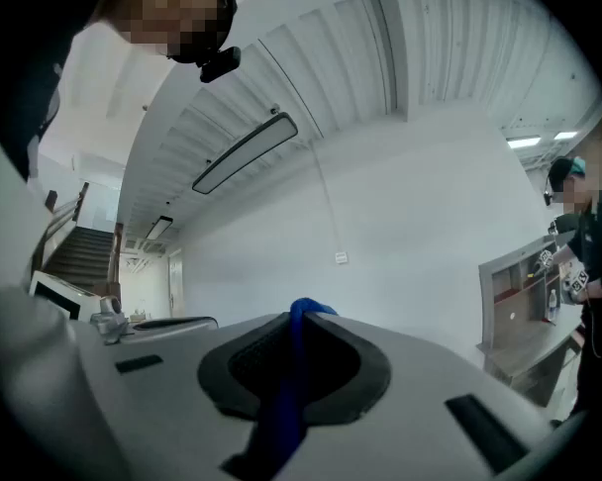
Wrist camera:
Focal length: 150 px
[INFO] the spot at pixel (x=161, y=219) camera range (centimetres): 176.3
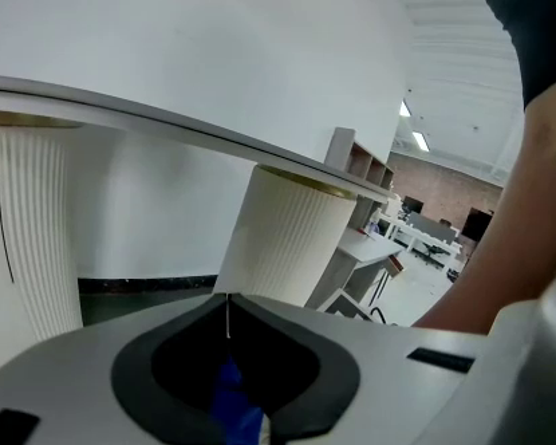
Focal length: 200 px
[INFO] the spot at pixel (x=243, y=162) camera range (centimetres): 84.8
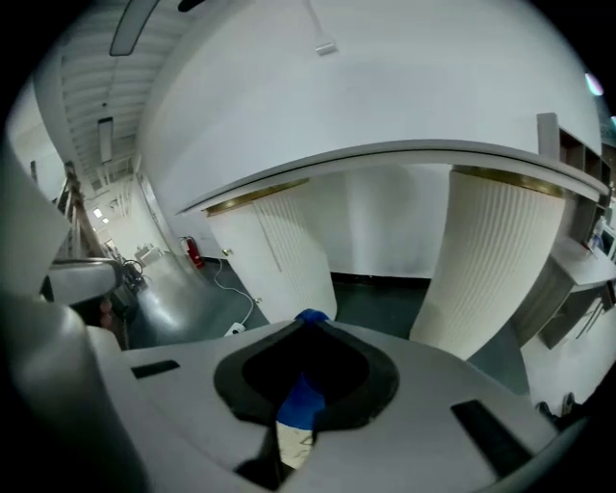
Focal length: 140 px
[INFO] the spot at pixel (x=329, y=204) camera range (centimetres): 75.2
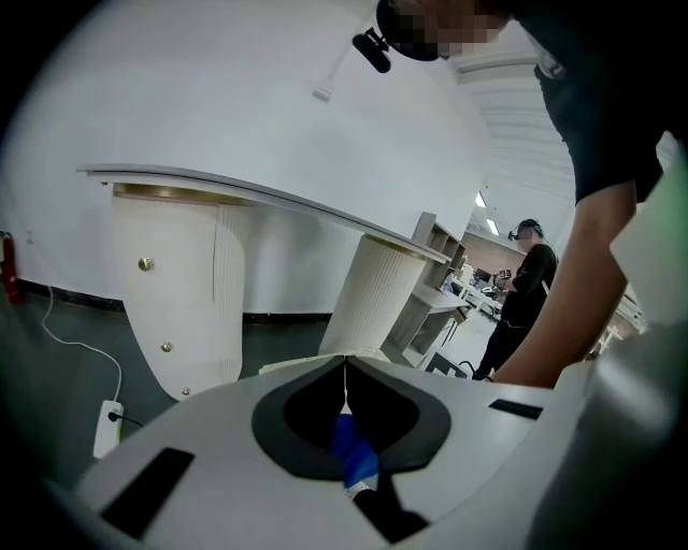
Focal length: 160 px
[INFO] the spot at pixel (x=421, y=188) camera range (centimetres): 106.7
